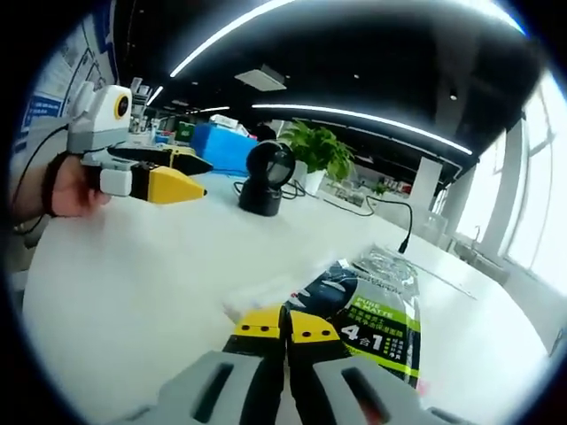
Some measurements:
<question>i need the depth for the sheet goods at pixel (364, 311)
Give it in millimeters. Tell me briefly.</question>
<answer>The distance between the lens and the sheet goods at pixel (364, 311) is 140mm.</answer>
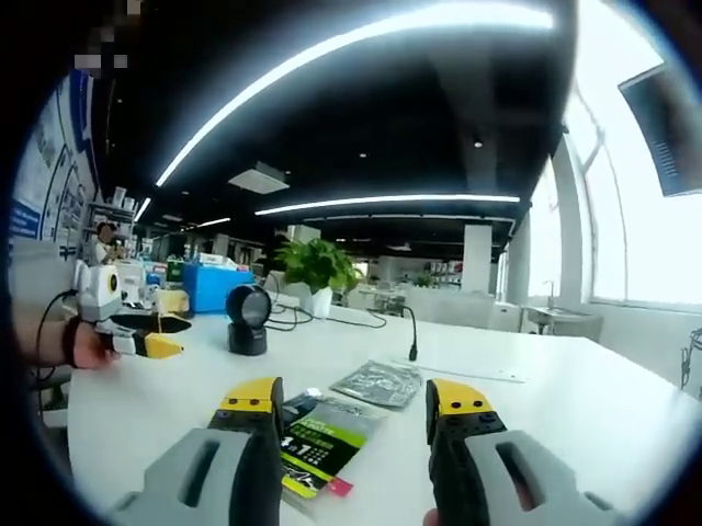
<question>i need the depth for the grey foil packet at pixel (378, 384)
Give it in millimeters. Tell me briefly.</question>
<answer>The distance between the lens and the grey foil packet at pixel (378, 384) is 339mm.</answer>
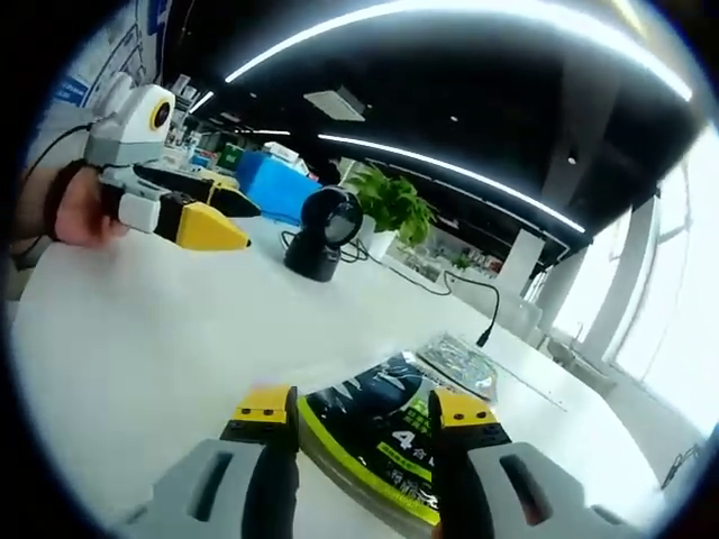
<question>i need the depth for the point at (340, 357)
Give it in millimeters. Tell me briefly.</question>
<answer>The distance between the lens and the point at (340, 357) is 190mm.</answer>
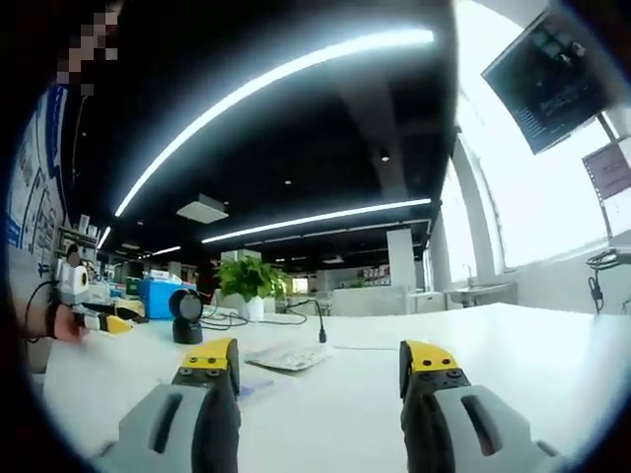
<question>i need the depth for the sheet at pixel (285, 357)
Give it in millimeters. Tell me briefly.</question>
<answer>The distance between the lens and the sheet at pixel (285, 357) is 353mm.</answer>
